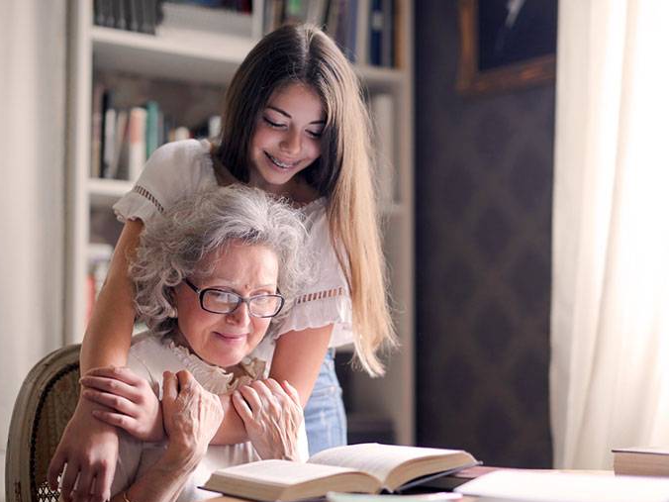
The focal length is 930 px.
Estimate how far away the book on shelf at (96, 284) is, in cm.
283.6
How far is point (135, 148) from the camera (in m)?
2.814
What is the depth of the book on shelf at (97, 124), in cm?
278.5
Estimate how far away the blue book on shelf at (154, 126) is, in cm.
286.1
